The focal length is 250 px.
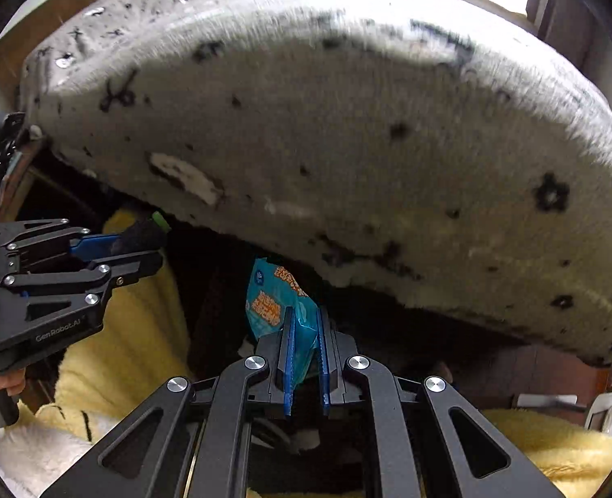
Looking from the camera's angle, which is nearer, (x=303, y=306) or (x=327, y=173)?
(x=303, y=306)

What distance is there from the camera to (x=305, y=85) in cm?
11.8

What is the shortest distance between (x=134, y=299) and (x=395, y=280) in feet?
1.110

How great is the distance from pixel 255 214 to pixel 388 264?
0.411 feet

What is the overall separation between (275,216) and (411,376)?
1.500ft

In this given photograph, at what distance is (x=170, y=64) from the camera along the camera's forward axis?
13.8cm

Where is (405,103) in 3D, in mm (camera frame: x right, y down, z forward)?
(51, -74, 104)

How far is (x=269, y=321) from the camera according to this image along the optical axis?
0.149 meters

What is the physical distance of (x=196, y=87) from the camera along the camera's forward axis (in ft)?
0.452

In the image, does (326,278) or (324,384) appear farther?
(326,278)

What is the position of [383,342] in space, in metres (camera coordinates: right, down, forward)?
(0.164, 0.197, 0.488)

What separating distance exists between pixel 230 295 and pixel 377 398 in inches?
12.27

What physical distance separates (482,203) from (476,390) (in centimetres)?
56.9

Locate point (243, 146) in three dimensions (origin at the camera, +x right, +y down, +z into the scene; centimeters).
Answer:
(-4.2, -7.0, 15.7)

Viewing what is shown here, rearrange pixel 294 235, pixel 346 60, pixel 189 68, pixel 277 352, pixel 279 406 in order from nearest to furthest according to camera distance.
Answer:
pixel 279 406
pixel 277 352
pixel 346 60
pixel 189 68
pixel 294 235

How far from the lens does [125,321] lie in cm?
25.4

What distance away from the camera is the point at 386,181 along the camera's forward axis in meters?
0.136

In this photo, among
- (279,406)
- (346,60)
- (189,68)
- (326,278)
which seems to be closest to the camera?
(279,406)

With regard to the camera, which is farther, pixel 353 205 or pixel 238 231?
pixel 238 231

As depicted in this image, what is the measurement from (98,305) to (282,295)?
101 mm

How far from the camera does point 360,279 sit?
24.5 cm

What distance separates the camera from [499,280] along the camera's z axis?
15.2 centimetres

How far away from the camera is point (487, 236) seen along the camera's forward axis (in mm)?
130
